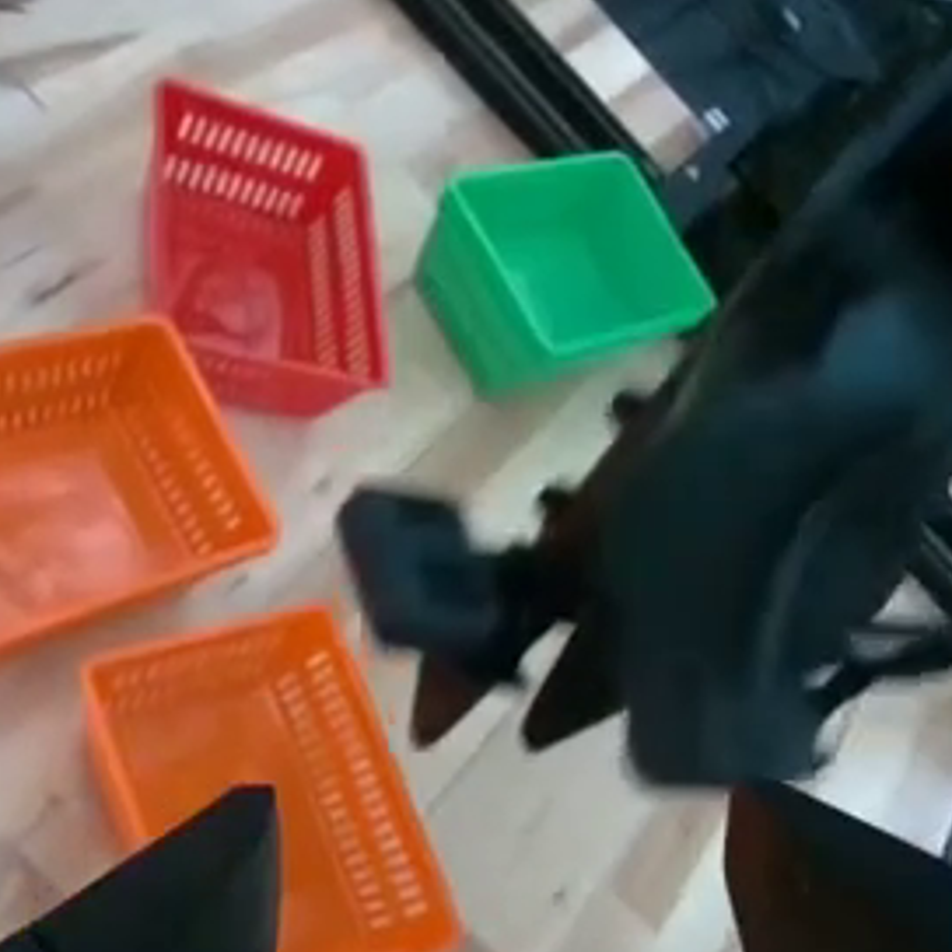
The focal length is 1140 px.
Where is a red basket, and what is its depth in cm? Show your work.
Location: (260, 204)
Edge pixels: (267, 113), (267, 411)
Span in the image = 411 - 113 = 298 px
Actual span ≈ 15.5 cm
Depth = focal length * actual span / span in the image = 1140 * 15.5 / 298 = 59.3 cm
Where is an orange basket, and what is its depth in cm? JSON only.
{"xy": [50, 491], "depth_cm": 50.1}
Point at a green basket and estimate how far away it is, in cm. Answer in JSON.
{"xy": [565, 278], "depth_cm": 72.2}
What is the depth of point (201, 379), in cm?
49.1
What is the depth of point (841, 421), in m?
0.232
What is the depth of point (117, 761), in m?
0.443
